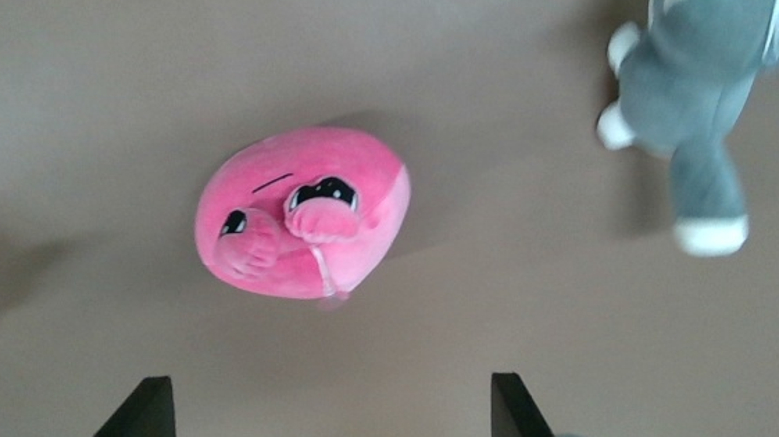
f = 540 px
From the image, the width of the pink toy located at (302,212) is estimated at 165 millimeters.
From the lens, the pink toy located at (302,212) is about 358 millimeters away.
